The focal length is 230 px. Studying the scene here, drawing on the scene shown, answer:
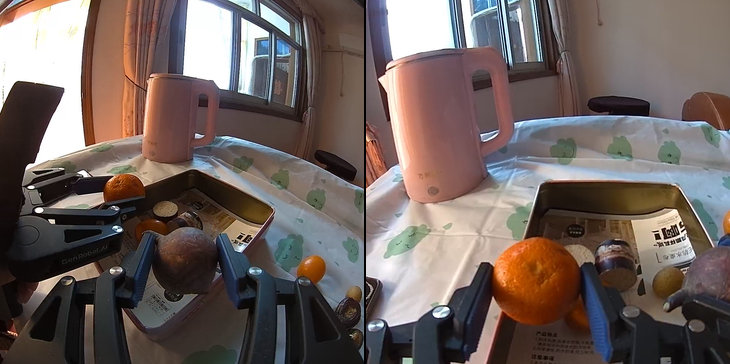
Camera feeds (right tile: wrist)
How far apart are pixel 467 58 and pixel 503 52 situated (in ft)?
5.28

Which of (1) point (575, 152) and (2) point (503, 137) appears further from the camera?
(1) point (575, 152)

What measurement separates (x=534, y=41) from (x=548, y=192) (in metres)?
2.23

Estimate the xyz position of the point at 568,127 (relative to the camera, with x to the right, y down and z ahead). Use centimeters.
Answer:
(3.7, -9.6, 39.7)

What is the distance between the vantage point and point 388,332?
0.05 meters

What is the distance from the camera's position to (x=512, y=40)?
62.33 inches

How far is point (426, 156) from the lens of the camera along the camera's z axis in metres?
0.28

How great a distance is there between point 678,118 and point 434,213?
2.55 m

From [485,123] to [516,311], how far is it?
1.44 meters

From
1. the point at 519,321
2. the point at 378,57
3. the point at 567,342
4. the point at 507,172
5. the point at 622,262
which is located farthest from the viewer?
the point at 378,57

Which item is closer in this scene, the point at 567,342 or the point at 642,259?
the point at 567,342

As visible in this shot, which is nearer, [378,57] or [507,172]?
[507,172]

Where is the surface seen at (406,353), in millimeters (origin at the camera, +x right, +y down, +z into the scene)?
(-50, 59, 51)

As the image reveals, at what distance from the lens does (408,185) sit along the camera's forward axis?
29.8 cm

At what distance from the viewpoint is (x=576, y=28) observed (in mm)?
2139

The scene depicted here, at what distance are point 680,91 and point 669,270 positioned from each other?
2503mm

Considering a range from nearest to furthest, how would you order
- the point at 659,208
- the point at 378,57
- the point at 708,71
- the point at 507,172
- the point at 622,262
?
the point at 622,262
the point at 659,208
the point at 507,172
the point at 378,57
the point at 708,71

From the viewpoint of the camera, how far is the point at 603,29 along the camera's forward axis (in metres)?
2.03

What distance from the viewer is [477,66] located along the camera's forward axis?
0.28 m

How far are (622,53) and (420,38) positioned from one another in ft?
6.43

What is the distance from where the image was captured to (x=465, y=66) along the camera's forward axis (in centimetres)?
27.3

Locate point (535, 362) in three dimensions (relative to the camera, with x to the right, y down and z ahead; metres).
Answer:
(-0.007, 0.116, 0.113)

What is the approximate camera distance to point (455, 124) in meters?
0.29
